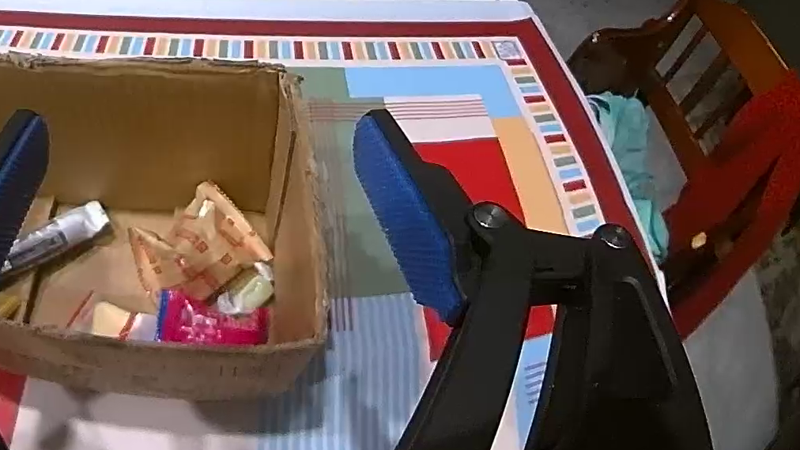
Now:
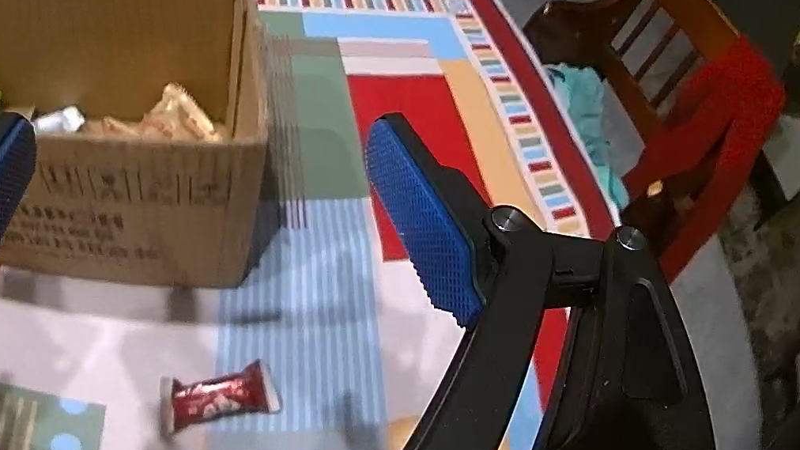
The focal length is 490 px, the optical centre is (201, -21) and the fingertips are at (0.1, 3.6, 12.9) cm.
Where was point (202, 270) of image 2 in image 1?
[247, 381]
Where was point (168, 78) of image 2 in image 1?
[202, 175]
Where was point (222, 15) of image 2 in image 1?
[264, 118]
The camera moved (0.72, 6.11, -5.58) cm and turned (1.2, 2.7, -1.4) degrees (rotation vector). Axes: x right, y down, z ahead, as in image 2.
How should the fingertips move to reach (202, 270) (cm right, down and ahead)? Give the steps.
Same point in image 1: (247, 381)
Lens distortion: too large to triangulate
Depth by eye ≈ 24.0 cm
Right of the camera ≈ 0.1 cm
Down from the camera ≈ 16.3 cm
From the fingertips = (right, down, depth) - fingertips = (0.1, 16.3, 24.0) - (0.1, 3.6, 12.9) = (0.0, 12.7, 11.1) cm
Between the fingers? no
